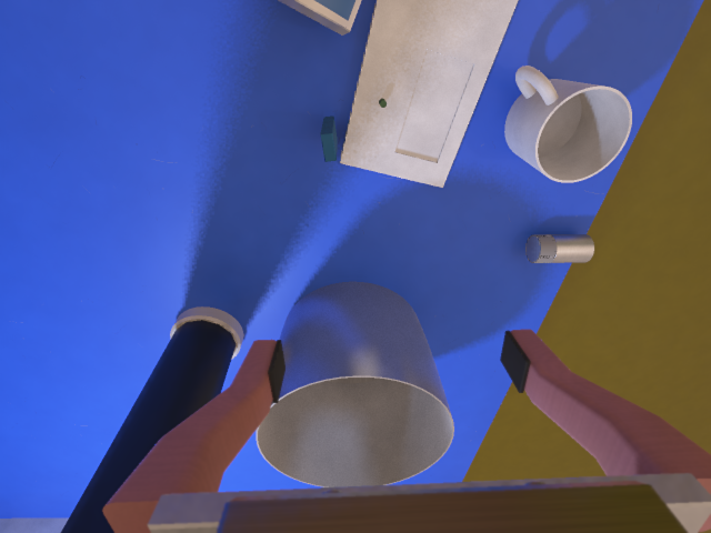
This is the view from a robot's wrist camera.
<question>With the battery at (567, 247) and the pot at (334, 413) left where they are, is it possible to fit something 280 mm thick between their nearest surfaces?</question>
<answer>Nope</answer>
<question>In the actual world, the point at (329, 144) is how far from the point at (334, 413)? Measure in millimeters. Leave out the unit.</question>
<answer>376</answer>
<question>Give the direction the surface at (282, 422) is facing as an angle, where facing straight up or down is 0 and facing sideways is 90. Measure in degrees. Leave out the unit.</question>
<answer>89</answer>
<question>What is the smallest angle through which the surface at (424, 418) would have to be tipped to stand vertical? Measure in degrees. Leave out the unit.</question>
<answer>1</answer>
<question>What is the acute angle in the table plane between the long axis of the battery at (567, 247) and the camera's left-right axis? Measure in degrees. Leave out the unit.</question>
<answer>0</answer>
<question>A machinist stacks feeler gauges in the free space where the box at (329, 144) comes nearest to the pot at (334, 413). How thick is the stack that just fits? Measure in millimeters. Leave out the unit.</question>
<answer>167</answer>
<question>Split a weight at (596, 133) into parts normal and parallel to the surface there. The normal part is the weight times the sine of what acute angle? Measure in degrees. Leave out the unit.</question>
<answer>1</answer>
